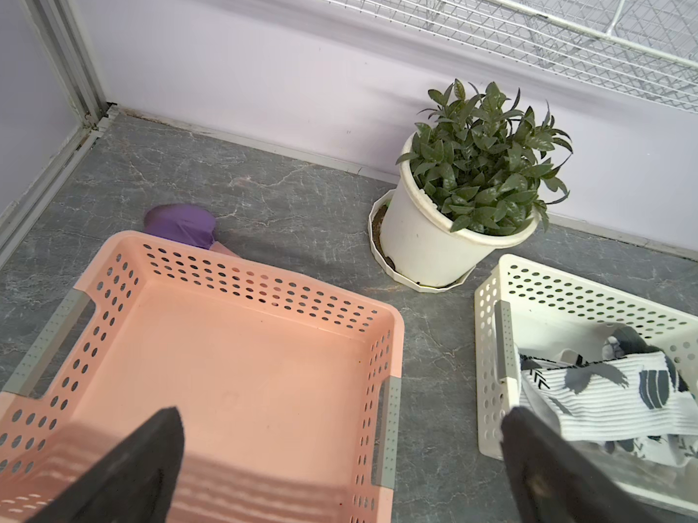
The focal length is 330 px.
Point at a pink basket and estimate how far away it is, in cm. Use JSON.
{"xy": [267, 277], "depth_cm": 34.2}
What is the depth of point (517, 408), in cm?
9.2
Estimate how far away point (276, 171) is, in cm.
51.3
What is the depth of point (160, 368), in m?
0.338
